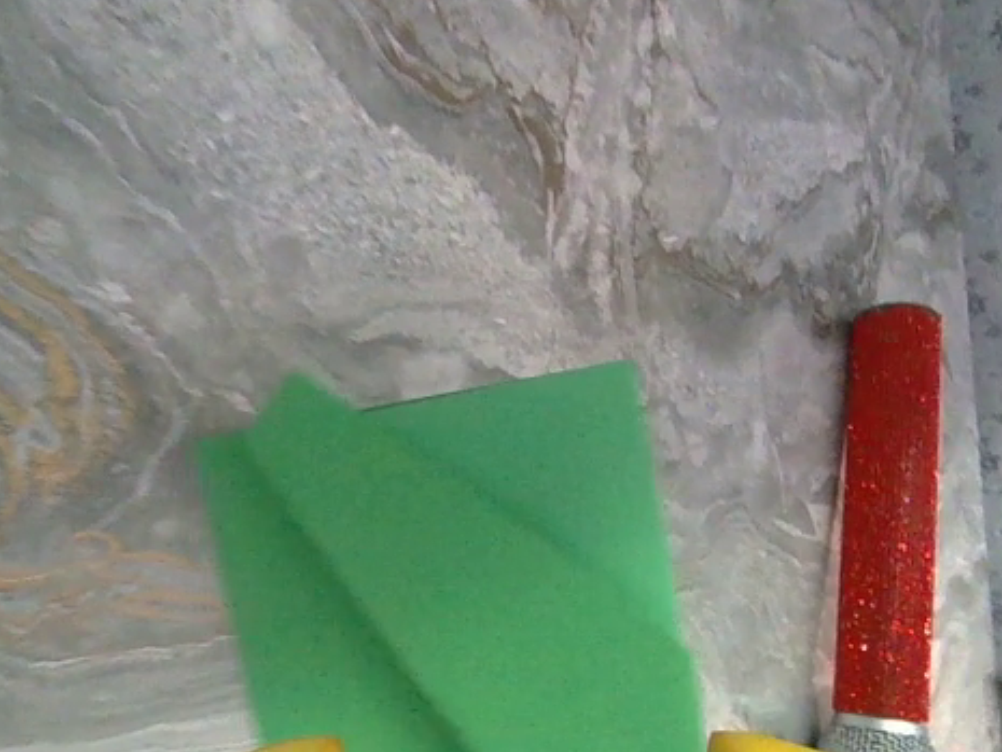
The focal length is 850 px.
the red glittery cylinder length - 18.2 cm
